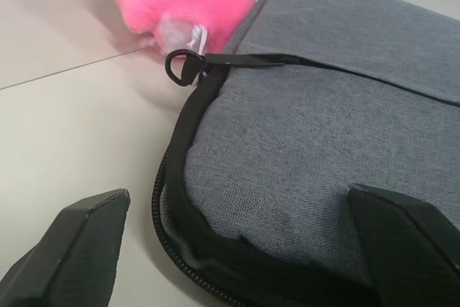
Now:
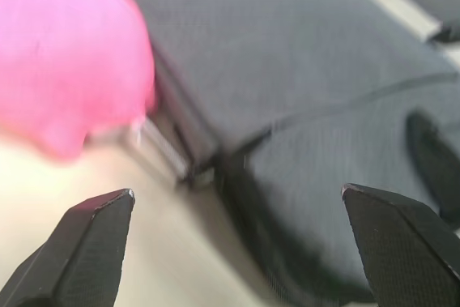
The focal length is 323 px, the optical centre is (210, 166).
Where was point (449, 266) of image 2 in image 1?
on the gripper
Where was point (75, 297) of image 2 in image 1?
on the gripper
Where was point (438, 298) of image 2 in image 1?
on the gripper
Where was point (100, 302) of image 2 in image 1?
on the gripper
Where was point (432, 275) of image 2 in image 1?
on the gripper
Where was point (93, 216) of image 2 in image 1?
on the gripper
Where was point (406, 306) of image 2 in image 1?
on the gripper
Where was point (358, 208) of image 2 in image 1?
on the gripper
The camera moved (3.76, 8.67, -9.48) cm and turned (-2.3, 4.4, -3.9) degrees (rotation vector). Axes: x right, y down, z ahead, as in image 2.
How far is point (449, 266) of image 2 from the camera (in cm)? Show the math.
In image 1: it moves with the camera, so can't triangulate
Depth ≈ 5.8 cm
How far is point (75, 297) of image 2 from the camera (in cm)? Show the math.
In image 1: it moves with the camera, so can't triangulate
Depth ≈ 6.2 cm
